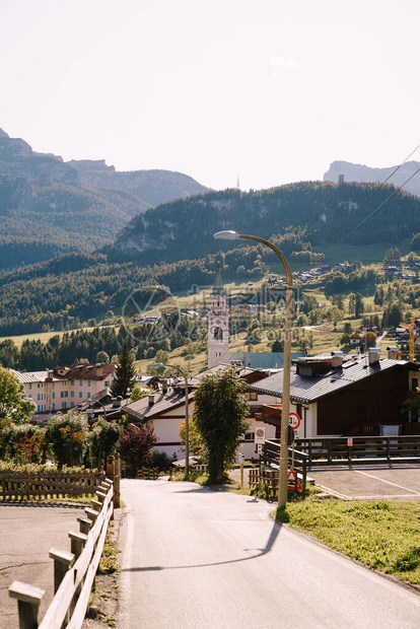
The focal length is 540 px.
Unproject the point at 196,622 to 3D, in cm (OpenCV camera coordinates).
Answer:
(-18, 400, 702)

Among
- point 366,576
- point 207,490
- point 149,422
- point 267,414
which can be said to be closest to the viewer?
point 366,576

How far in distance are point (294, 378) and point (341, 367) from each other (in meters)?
3.81

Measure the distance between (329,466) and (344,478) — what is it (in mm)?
3007

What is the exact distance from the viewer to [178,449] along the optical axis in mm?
55844

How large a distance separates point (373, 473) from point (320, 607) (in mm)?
15810

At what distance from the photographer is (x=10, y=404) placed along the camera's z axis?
2771 inches

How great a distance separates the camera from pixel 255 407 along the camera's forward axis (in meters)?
57.0

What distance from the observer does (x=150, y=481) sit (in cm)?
3747

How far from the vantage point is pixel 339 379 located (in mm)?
38312

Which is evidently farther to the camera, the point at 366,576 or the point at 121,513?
the point at 121,513

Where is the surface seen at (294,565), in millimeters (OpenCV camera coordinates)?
(1542, 4570, 9836)

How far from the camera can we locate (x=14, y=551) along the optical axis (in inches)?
419

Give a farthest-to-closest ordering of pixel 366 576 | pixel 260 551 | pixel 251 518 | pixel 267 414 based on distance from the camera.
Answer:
pixel 267 414 → pixel 251 518 → pixel 260 551 → pixel 366 576

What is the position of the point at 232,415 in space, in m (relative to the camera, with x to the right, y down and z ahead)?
(1.17, 5.20, 27.81)

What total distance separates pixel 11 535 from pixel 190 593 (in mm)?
6431

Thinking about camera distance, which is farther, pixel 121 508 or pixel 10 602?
pixel 121 508

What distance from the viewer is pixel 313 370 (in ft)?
139

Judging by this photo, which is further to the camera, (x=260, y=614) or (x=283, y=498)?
(x=283, y=498)

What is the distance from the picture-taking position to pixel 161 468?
49.4 m

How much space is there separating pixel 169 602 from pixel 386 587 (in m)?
3.46

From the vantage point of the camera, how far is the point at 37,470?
23.6 meters

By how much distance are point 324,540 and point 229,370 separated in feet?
55.5
